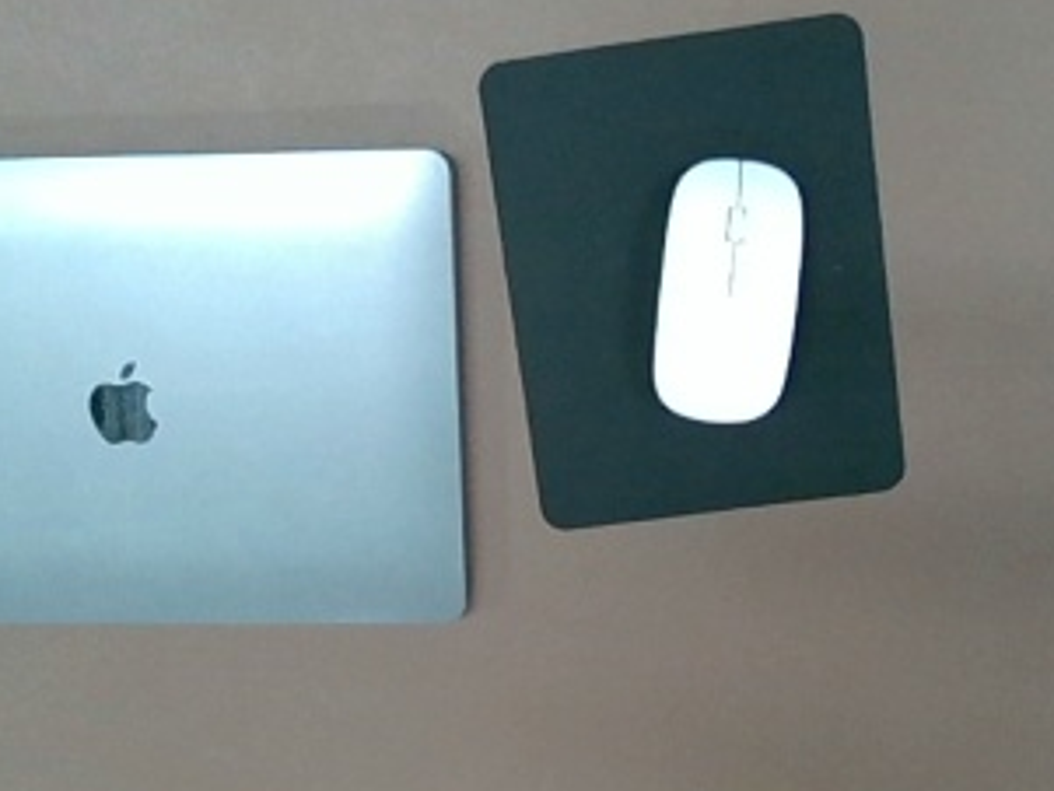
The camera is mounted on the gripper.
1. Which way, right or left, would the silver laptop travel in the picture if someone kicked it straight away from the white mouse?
Left.
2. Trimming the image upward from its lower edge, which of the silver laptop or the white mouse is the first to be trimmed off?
The silver laptop.
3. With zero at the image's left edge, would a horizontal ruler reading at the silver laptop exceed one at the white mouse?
No.
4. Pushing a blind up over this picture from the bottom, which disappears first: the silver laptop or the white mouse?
The silver laptop.
